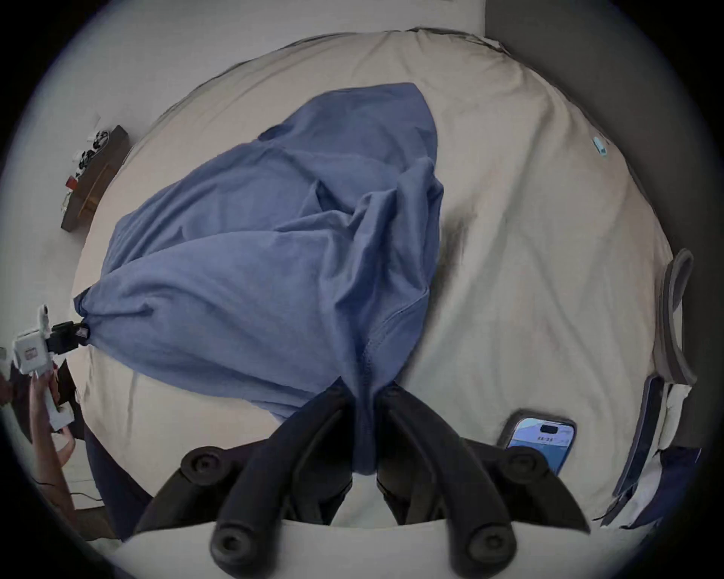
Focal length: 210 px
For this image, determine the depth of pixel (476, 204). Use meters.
0.159 metres.

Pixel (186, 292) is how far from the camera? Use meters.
0.163 metres.

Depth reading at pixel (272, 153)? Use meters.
0.202 metres.

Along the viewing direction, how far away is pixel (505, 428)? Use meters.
0.114 metres.

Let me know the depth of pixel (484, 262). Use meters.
0.147 metres.

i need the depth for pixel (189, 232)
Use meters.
0.191 metres.

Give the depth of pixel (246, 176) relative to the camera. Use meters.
0.202 metres.

